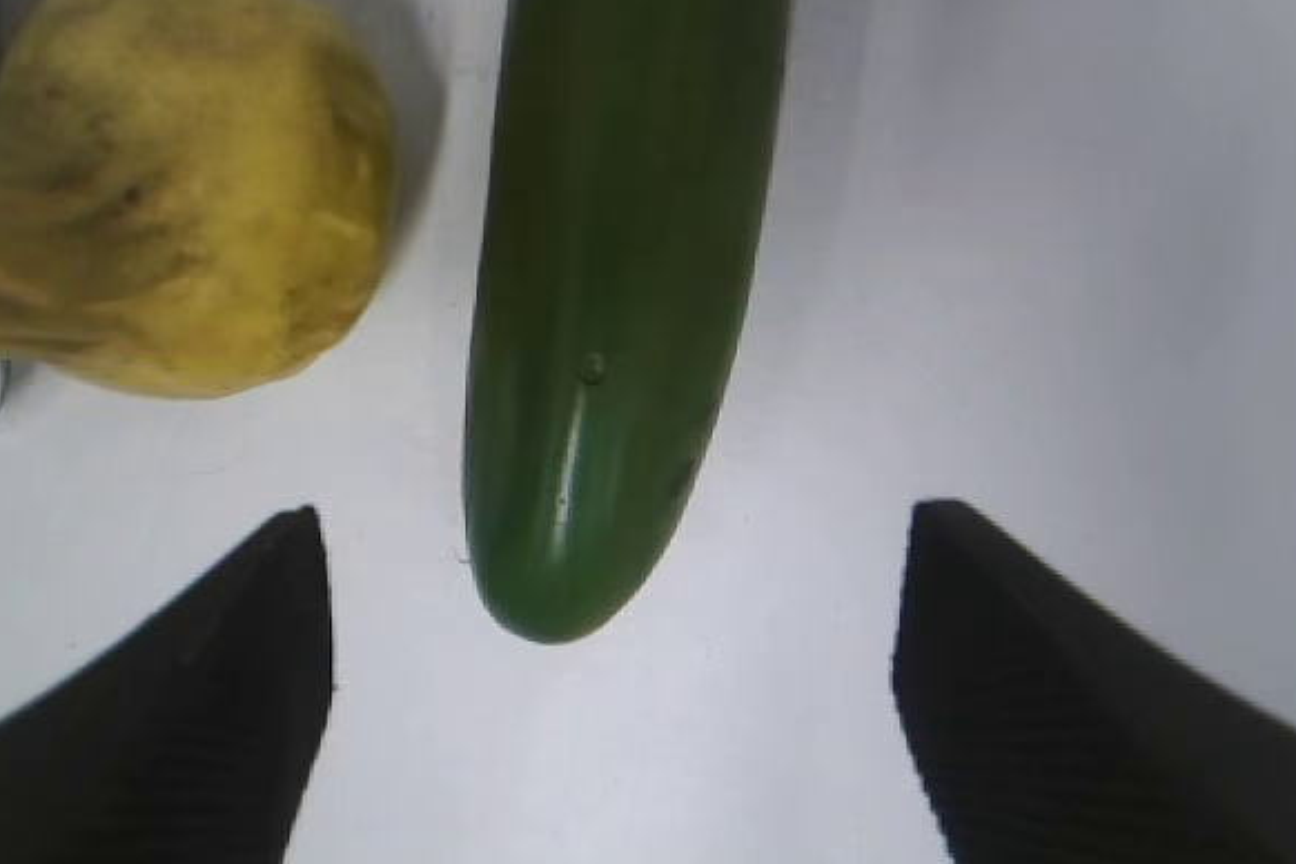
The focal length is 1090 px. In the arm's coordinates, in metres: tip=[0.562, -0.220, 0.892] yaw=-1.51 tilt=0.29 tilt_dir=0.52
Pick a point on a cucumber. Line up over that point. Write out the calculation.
Cucumber: pixel (629, 230)
Going straight down, the gripper lands at: (653, 434)
Error right in the picture: about -0.004 m
Error up in the picture: about 0.034 m
Picture right, in the arm's axes = (cos(yaw), sin(yaw)) = (cos(-1.51), sin(-1.51)) = (0.061, -0.998)
Picture up, in the arm's axes = (-sin(yaw), cos(yaw)) = (0.998, 0.061)
Move = error right * picture right + error up * picture up = -0.004 * (0.061, -0.998) + 0.034 * (0.998, 0.061) = (0.034, 0.006) m
New position = tip + move = (0.562, -0.220) + (0.034, 0.006) = (0.596, -0.214) m
Length of the move = sqrt(0.034^2 + 0.006^2) = 0.035 m
Lined up already (within 0.02 m)? 0.035 >= 0.02, so no
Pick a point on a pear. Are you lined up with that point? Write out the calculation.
Pear: pixel (174, 185)
Going straight down, the gripper lands at: (653, 434)
Error right in the picture: about -0.068 m
Error up in the picture: about 0.041 m
Picture right, in the arm's axes = (cos(yaw), sin(yaw)) = (cos(-1.51), sin(-1.51)) = (0.061, -0.998)
Picture up, in the arm's axes = (-sin(yaw), cos(yaw)) = (0.998, 0.061)
Move = error right * picture right + error up * picture up = -0.068 * (0.061, -0.998) + 0.041 * (0.998, 0.061) = (0.037, 0.070) m
New position = tip + move = (0.562, -0.220) + (0.037, 0.070) = (0.599, -0.150) m
Length of the move = sqrt(0.037^2 + 0.070^2) = 0.079 m
Lined up (within 0.02 m)? 0.079 >= 0.02, so no
